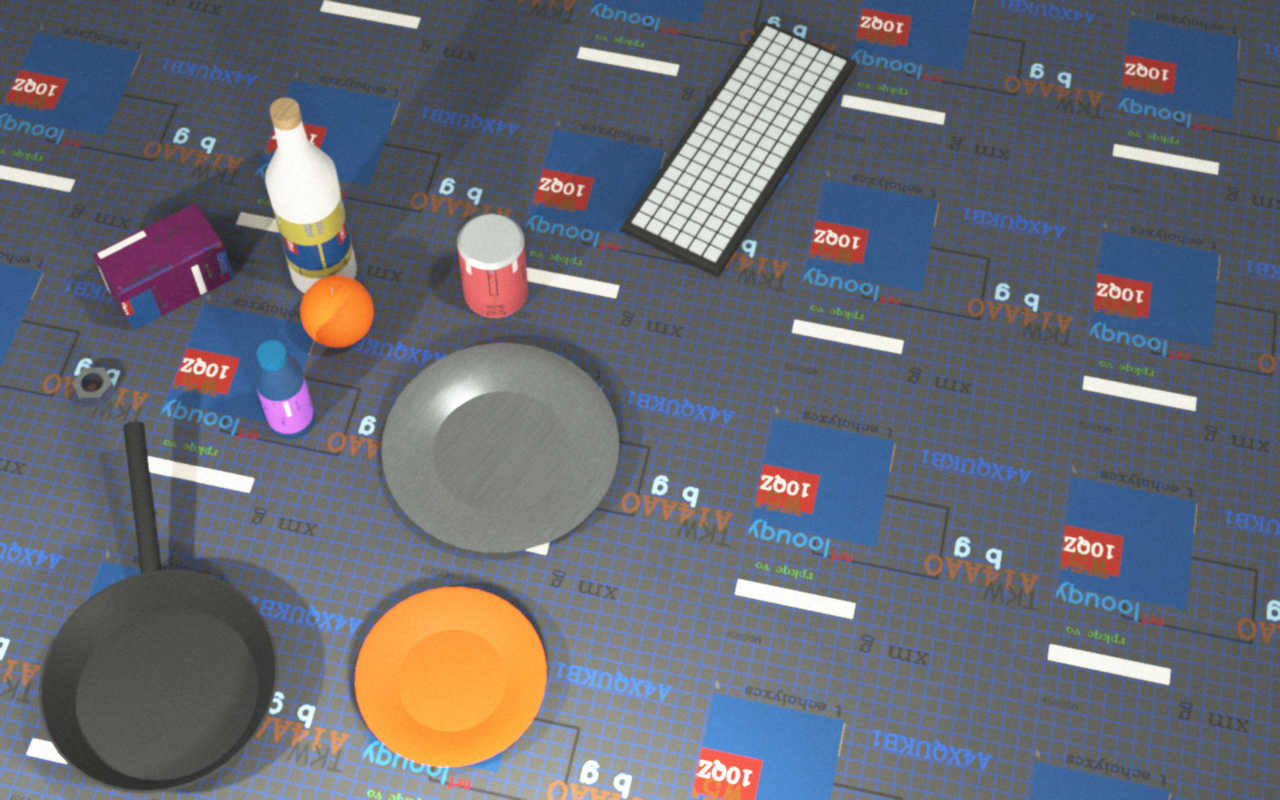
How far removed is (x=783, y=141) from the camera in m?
2.320

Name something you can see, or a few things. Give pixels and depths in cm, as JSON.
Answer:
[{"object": "pan", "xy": [157, 668], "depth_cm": 200.0}, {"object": "nut", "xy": [90, 378], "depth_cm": 216.0}]

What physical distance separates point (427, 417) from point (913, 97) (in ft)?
2.399

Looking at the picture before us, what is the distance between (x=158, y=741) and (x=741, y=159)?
3.099 feet

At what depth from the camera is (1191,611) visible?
2.045 metres

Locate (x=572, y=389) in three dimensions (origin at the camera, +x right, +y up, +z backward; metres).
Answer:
(-0.075, 0.012, -2.156)

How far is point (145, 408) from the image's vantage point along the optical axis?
2.154m

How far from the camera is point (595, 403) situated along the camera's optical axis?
2.144m

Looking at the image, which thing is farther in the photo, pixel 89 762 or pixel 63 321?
pixel 63 321

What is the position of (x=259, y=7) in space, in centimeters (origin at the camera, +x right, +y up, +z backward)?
(-48.0, 49.5, -243.6)

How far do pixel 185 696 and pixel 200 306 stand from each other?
47.5 cm

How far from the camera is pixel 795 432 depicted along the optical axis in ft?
7.041

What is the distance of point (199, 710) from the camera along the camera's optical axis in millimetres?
1978

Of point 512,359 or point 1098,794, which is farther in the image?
point 512,359

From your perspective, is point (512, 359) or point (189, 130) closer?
point (512, 359)

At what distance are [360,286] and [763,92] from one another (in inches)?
22.10

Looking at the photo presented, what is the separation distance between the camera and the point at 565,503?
208.8 cm

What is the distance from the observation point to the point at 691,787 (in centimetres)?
194.7
